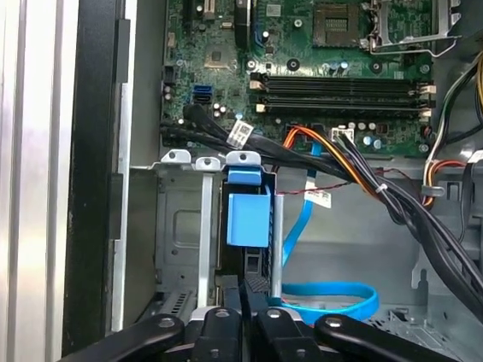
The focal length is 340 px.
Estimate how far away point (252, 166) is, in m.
0.17
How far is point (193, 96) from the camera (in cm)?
31.0
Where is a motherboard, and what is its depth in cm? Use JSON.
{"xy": [270, 43], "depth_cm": 31.4}
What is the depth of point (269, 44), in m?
0.31
